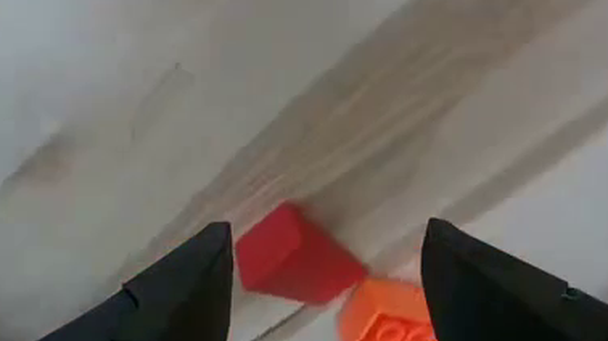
Tell me if the red block at 295,266 would slide into a 9 centimetres opening without touching the sides.

yes

Camera-to-orange block at 385,327 range (cm)? A rough figure will do. Spell it out.

twenty-five centimetres

